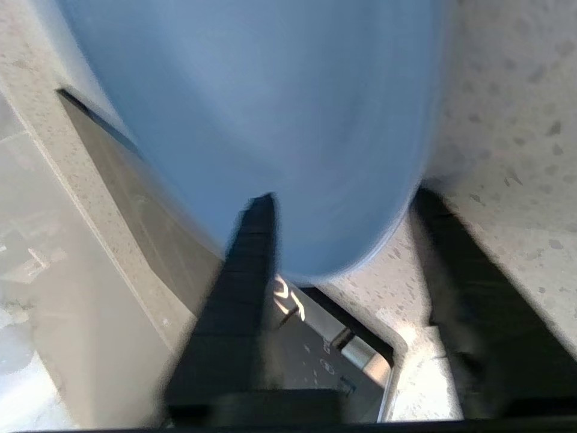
- what is distance of the counter at pixel (558, 151) to the camera
I need it in centimeters. Tell me briefly.
- 9.1 centimeters or so.
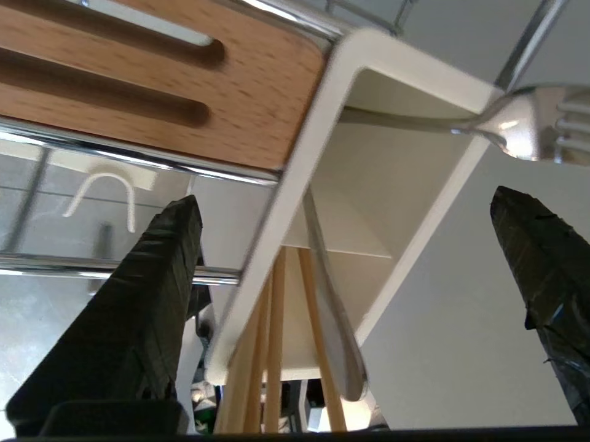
- what is distance of the white utensil caddy at pixel (410, 80) to the camera
I need it in centimeters. Tell me briefly.
- 12.9 centimeters or so.
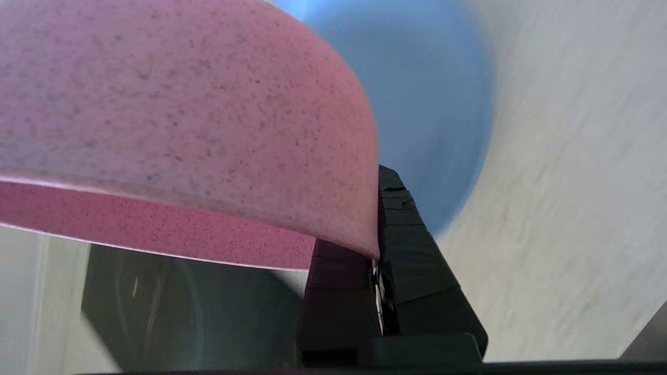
- what is distance of the point at (189, 237) to the camera
I need it in centimeters. Tell me briefly.
- 18.1 centimeters or so.
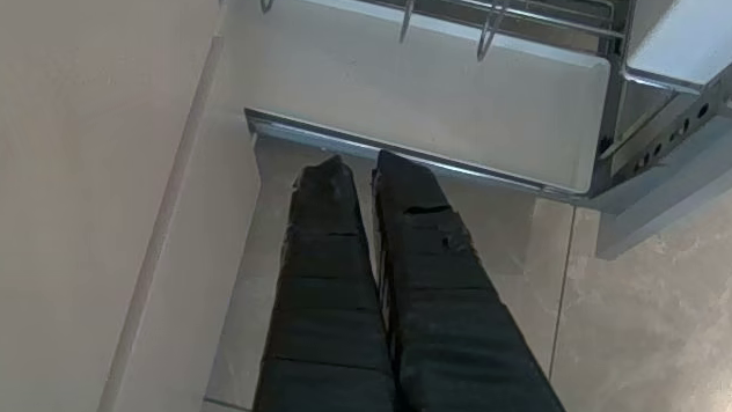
- what is distance of the point at (160, 368) to the camera
I need it in centimeters. Tell me briefly.
- 54.9 centimeters or so.
